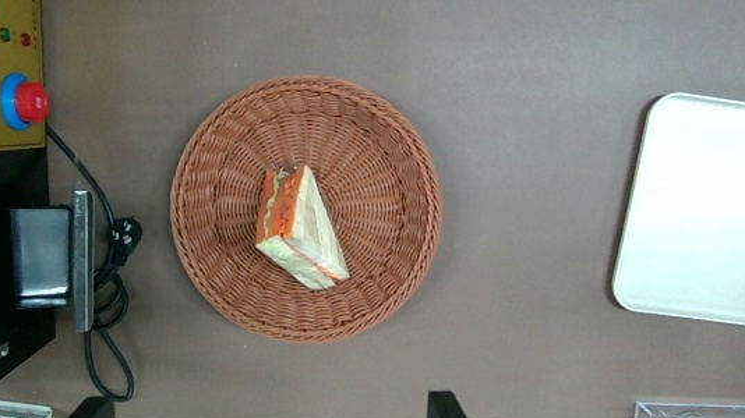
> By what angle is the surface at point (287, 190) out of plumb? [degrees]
26°.
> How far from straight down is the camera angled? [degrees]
9°.
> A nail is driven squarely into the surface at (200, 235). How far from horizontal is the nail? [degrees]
46°.
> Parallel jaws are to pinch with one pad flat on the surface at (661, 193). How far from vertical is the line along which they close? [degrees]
0°.
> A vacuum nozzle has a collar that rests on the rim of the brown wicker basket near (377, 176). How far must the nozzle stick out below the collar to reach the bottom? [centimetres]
3.6 centimetres.
